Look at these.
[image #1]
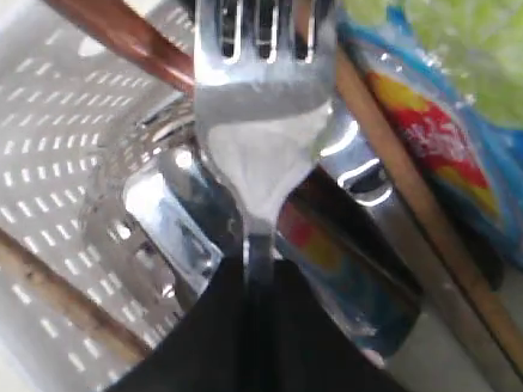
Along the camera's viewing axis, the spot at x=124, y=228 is 0.144 meters out.
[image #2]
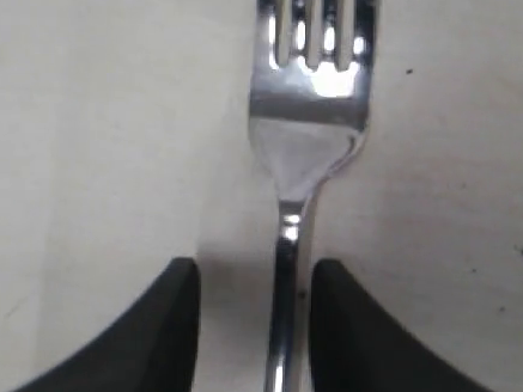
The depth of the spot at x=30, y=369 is 0.144 meters.
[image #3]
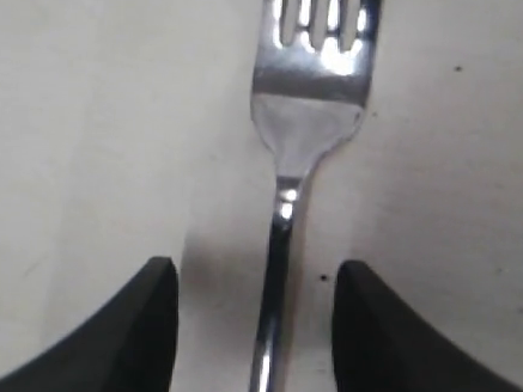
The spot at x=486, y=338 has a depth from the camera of 0.127 meters.
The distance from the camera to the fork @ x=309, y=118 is 0.129 meters.
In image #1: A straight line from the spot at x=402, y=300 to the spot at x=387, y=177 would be 0.037 meters long.
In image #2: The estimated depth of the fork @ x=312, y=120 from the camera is 0.123 meters.
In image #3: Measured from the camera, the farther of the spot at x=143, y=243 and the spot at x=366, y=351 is the spot at x=143, y=243.
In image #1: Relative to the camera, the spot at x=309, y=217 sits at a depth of 0.149 meters.
